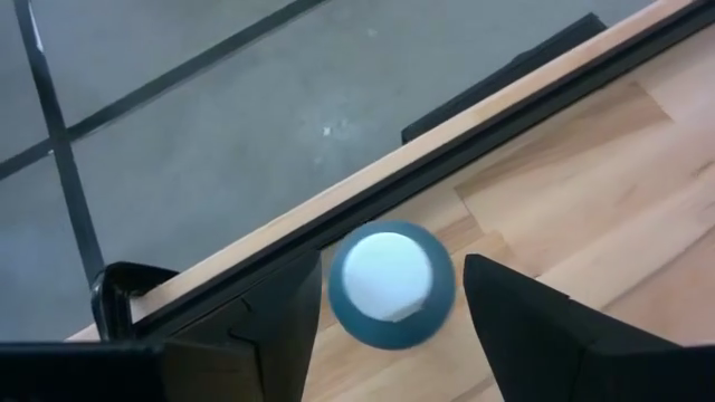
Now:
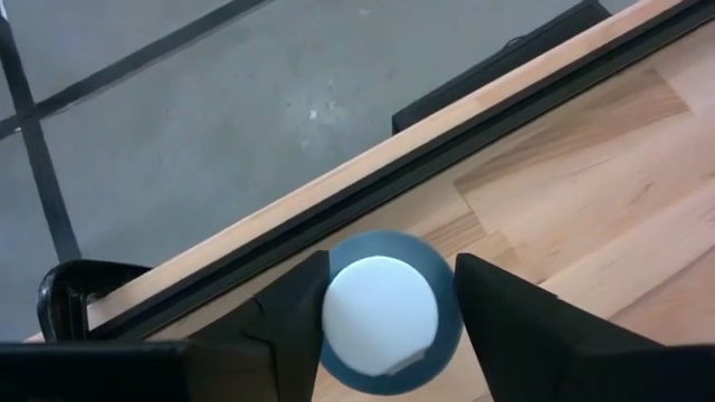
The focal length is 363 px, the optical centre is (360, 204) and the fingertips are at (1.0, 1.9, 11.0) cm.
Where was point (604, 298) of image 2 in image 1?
[597, 291]
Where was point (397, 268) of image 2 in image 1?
[401, 243]
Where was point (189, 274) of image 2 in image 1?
[213, 276]
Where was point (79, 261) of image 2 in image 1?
[123, 263]
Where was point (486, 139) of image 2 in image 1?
[481, 149]
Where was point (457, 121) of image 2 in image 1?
[454, 134]
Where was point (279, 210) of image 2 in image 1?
[290, 220]
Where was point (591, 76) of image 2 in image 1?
[576, 91]
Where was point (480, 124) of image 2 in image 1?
[475, 136]
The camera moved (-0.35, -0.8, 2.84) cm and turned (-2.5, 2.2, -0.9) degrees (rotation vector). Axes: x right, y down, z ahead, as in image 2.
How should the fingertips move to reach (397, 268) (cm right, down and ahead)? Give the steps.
In image 1: (401, 243)
Lens distortion: small
Without the rotation = (401, 243) rotated by (2.5, -2.2, 0.9) degrees = (386, 227)
Parallax in y = 227 - 268 = -41 px
Pixels from centre = 227 - 204 = 23 px
Depth = (focal length * move down - pixels from centre * move ahead) / parallax = (363 * (-0.8) - 23 * 2.84) / (-41) = (-290.4 - 65.32) / (-41) = -355.72 / (-41) = 8.7 cm
Right of the camera = (x - centre x) * depth / focal length = (397 - 360) * 8.7 / 363 = 0.9 cm
Down from the camera = (y - centre y) * depth / focal length = (268 - 204) * 8.7 / 363 = 1.5 cm
From the fingertips = (right, down, depth) - fingertips = (0.9, 1.5, 8.7) - (1.0, 1.9, 11.0) = (-0.1, -0.4, -2.3) cm
Is that point where the fingertips would close? maybe
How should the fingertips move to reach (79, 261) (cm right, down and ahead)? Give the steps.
In image 1: (123, 263)
Lens distortion: small
Without the rotation = (123, 263) rotated by (2.5, -2.2, 0.9) degrees = (103, 244)
Parallax in x = 103 - 79 = 24 px
Pixels from centre = 103 - 360 = -257 px
Depth = (focal length * move right - pixels from centre * move ahead) / parallax = (363 * (-0.35) - (-257) * 2.84) / 24 = (-127.05 - (-729.88)) / 24 = 602.83 / 24 = 25.1 cm
Right of the camera ~ -19.7 cm
Down from the camera ~ 4.0 cm
From the fingertips = (right, down, depth) - fingertips = (-19.7, 4.0, 25.1) - (1.0, 1.9, 11.0) = (-20.7, 2.1, 14.1) cm
Is that point where the fingertips would close? no
